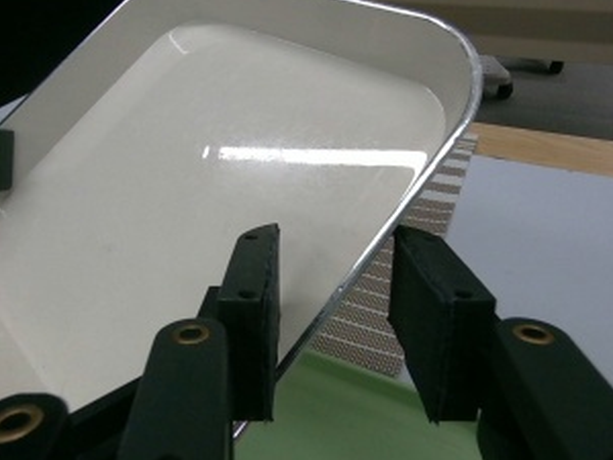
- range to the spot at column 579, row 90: 173.0 centimeters
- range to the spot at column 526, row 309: 24.9 centimeters
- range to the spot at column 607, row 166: 37.7 centimeters
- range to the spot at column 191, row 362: 6.1 centimeters
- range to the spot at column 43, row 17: 120.1 centimeters
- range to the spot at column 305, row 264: 13.6 centimeters
